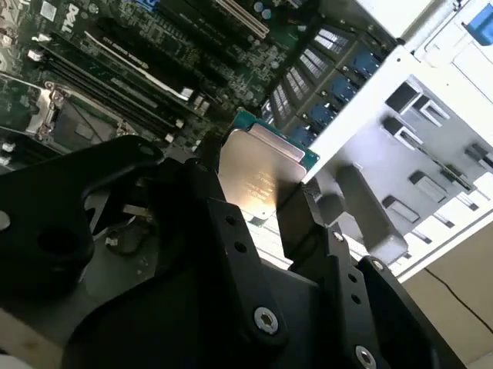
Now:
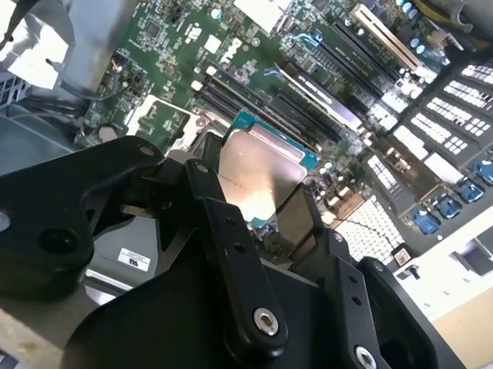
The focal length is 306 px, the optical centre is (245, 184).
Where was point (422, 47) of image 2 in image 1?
[268, 11]
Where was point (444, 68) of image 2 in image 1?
[301, 34]
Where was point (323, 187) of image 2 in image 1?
hidden
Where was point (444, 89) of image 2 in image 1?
[300, 58]
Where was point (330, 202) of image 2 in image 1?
hidden
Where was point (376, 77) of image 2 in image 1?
[231, 46]
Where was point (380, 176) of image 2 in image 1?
hidden
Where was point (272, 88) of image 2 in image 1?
hidden
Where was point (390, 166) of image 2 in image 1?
hidden
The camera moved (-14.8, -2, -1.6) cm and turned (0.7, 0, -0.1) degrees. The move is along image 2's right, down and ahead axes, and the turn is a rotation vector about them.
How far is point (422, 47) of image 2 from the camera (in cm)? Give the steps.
Match in image 1: (268, 11)
Lens distortion: small
Corrected for the turn = (268, 11) rotated by (-0.7, 0, 0.1) degrees = (268, 16)
Disparity in x = 268 − 422 = -154 px
Pixels from centre = 268 − 245 = 23 px
Depth = (focal length × move right − pixels from centre × move ahead) / disparity = (306 × (-14.8) − 23 × (-1.6)) / (-154) = (-4528.8 − (-36.8)) / (-154) = -4492 / (-154) = 29.2 cm
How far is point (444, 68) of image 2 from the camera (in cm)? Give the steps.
Match in image 1: (301, 34)
Lens distortion: small
Corrected for the turn = (301, 34) rotated by (-0.7, 0, 0.1) degrees = (301, 39)
Disparity in x = 301 − 444 = -143 px
Pixels from centre = 301 − 245 = 56 px
Depth = (focal length × move right − pixels from centre × move ahead) / disparity = (306 × (-14.8) − 56 × (-1.6)) / (-143) = (-4528.8 − (-89.6)) / (-143) = -4439.2 / (-143) = 31.0 cm
